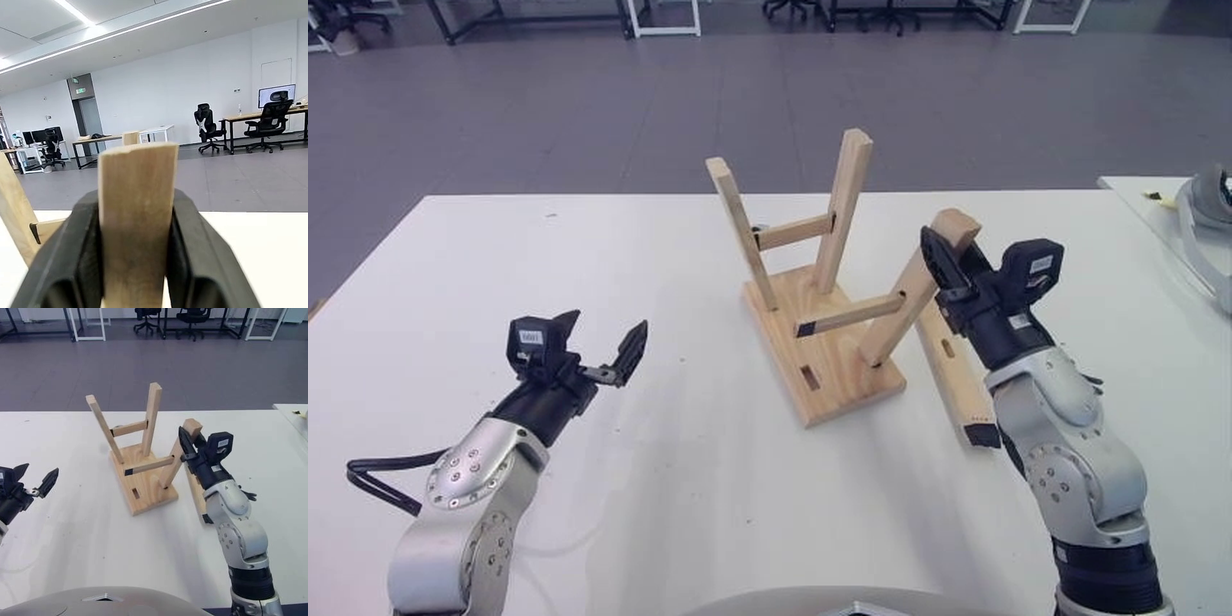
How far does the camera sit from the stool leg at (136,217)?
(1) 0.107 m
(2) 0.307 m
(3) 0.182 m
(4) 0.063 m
(4) 0.063 m
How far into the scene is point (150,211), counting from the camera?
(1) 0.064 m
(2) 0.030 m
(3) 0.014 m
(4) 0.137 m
(1) 0.064 m
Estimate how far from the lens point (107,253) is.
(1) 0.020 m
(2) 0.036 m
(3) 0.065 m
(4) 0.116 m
(3) 0.065 m
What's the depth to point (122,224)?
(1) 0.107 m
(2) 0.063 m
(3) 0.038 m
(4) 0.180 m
(2) 0.063 m
